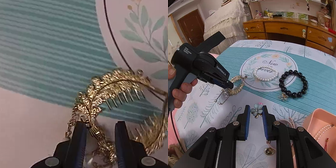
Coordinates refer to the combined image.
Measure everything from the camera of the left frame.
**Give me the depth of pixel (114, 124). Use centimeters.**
13.5 cm

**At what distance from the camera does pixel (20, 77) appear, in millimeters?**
134 mm

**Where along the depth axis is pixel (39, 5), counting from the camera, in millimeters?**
133 mm

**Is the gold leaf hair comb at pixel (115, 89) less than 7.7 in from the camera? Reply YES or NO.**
YES

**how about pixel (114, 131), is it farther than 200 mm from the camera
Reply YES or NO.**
NO

